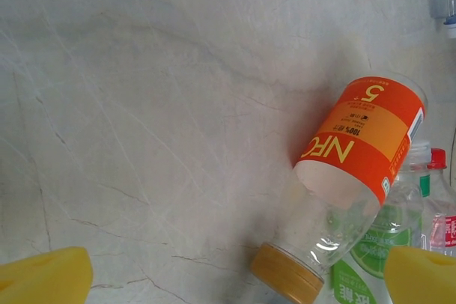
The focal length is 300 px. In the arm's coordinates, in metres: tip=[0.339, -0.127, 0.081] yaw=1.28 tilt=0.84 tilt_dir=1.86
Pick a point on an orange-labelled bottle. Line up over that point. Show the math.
Orange-labelled bottle: at (359, 143)
Going straight down, the gripper lands at: (147, 223)
Error right in the image ≈ 0.108 m
Error up in the image ≈ 0.037 m
Image right, in the arm's axes = (cos(yaw), sin(yaw)) = (cos(1.28), sin(1.28)) = (0.287, 0.958)
Image up, in the arm's axes = (-sin(yaw), cos(yaw)) = (-0.958, 0.287)
Move = error right · image right + error up · image up = 0.108 · (0.287, 0.958) + 0.037 · (-0.958, 0.287) = (-0.004, 0.114) m
Target = tip + move = (0.339, -0.127) + (-0.004, 0.114) = (0.335, -0.013) m
Distance to move = √((-0.004)² + 0.114²) = 0.114 m
Lined up to begin with (within 0.02 m)? 0.114 ≥ 0.02, so no
